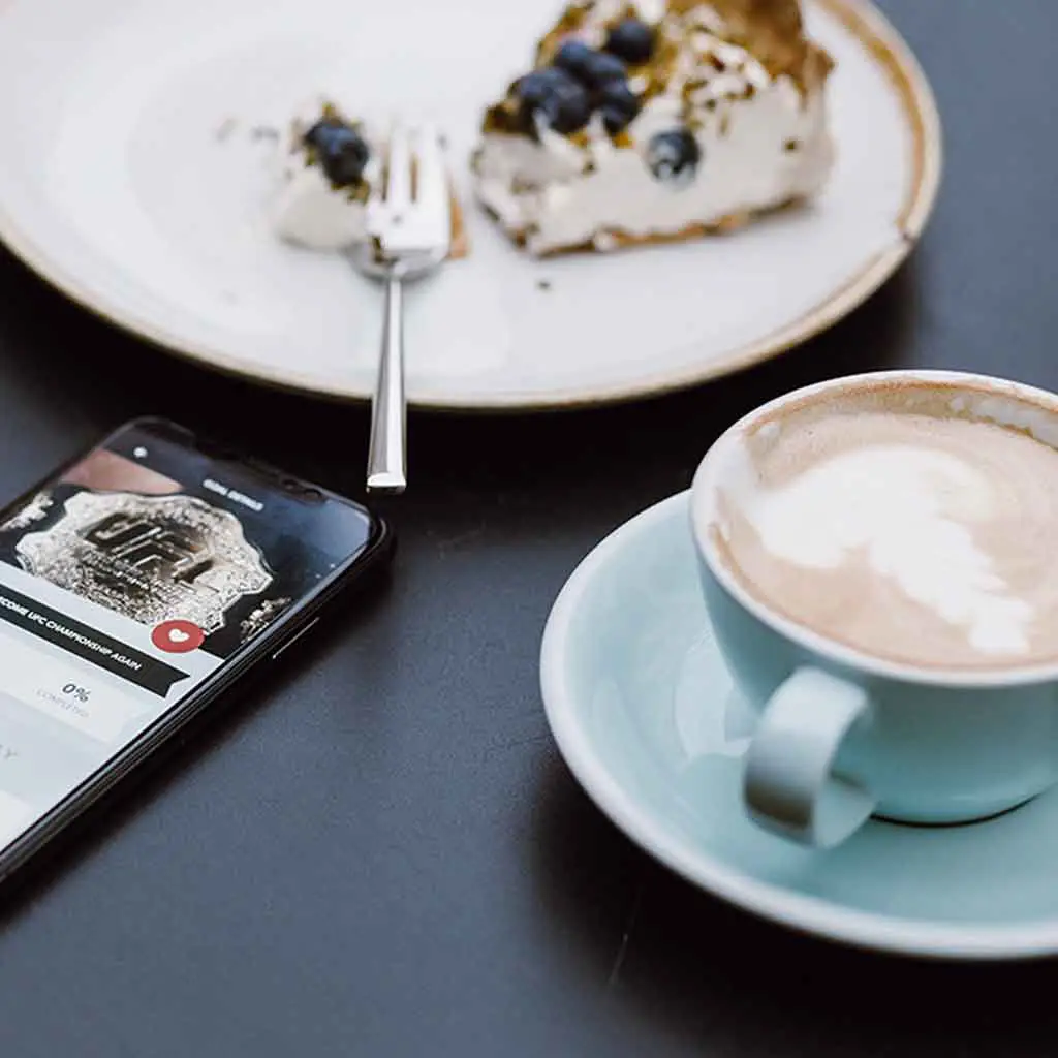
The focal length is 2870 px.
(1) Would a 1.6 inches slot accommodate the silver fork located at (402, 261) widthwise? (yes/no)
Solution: Yes.
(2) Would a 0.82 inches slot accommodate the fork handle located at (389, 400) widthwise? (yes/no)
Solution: Yes.
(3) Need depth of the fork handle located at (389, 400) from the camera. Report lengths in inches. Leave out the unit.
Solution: 33.6
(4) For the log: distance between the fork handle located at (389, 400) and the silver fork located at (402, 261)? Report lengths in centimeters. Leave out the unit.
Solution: 9.1
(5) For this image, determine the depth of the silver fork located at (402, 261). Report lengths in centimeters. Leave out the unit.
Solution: 93.0
